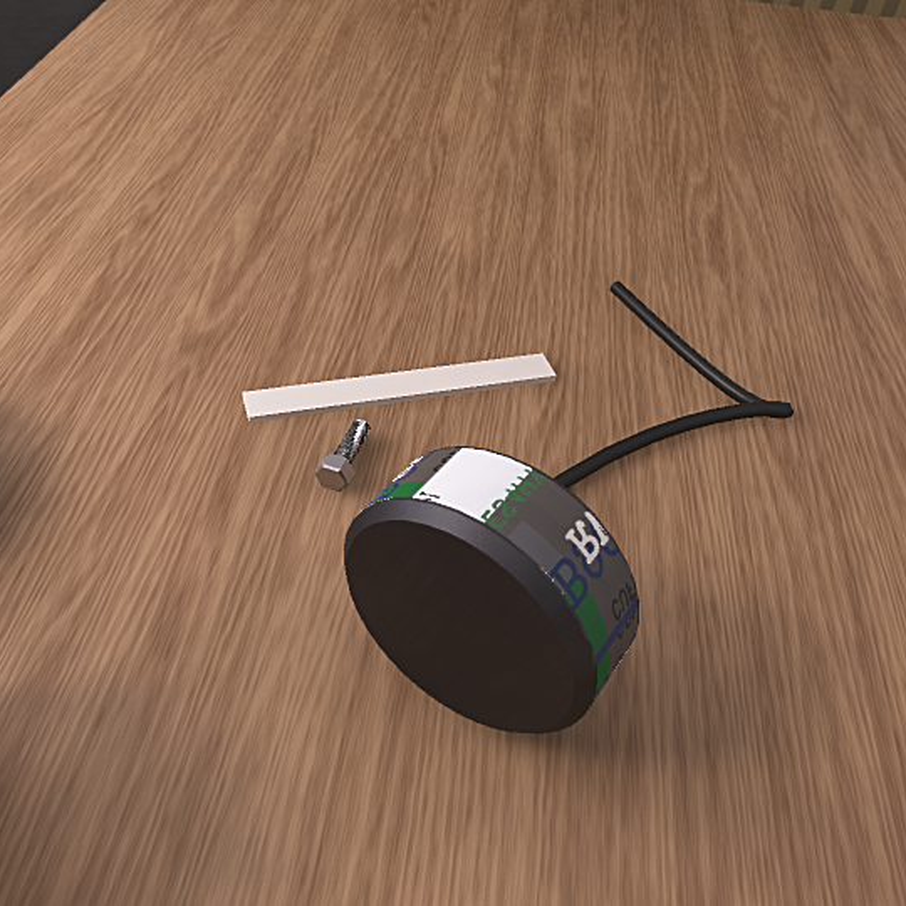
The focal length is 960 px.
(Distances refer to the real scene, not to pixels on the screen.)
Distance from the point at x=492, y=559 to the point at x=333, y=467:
5.0 inches
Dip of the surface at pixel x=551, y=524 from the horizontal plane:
19 deg
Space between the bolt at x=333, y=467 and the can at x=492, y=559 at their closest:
2.0 inches
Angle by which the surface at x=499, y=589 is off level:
90 deg
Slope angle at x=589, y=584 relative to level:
45 deg
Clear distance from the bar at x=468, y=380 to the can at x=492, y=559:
3.8 inches
